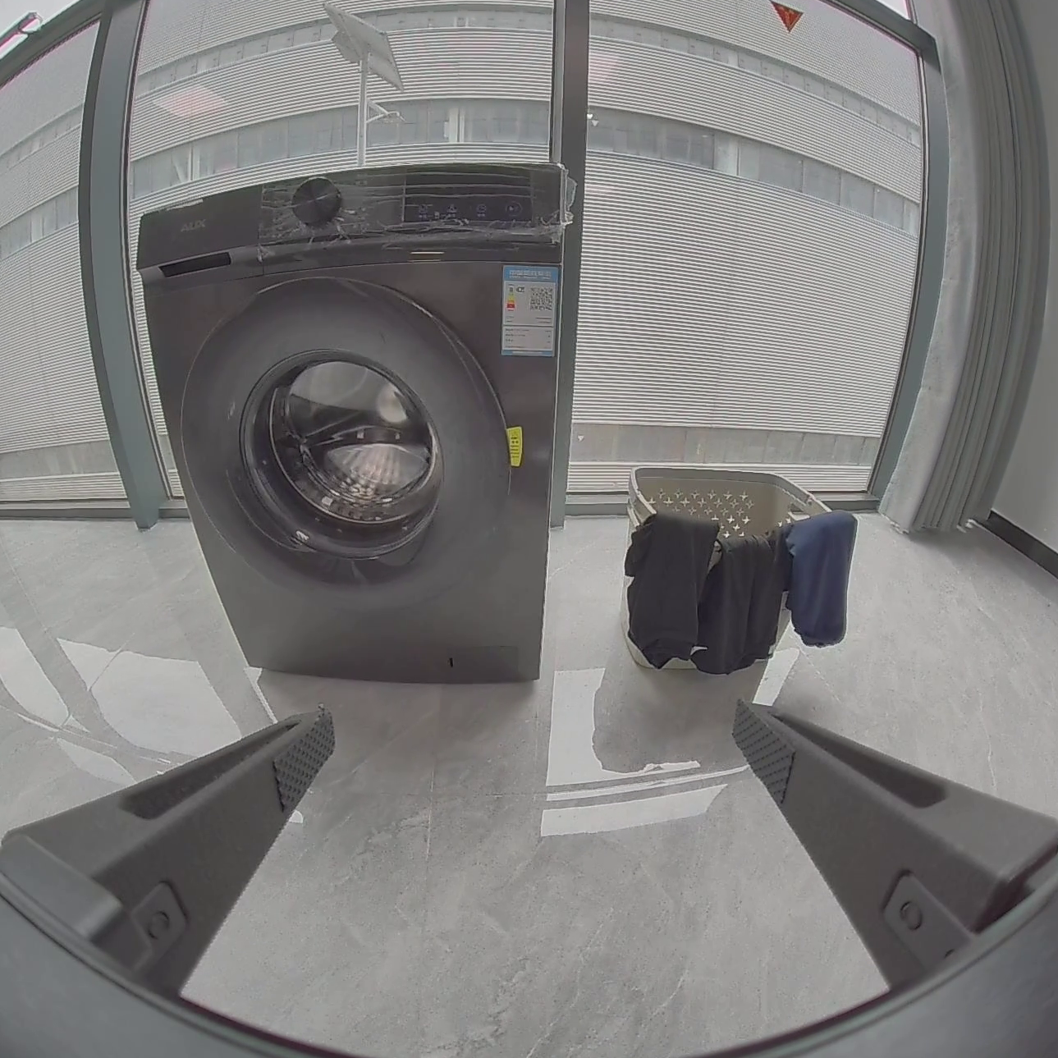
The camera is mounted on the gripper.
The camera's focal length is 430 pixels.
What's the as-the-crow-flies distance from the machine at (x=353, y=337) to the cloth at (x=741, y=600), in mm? 698 mm
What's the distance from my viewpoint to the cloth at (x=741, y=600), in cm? 66.1 cm
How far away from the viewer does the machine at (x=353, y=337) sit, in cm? 46.3 cm
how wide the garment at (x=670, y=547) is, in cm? 11.3 cm
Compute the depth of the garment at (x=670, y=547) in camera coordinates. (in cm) 64.9 cm
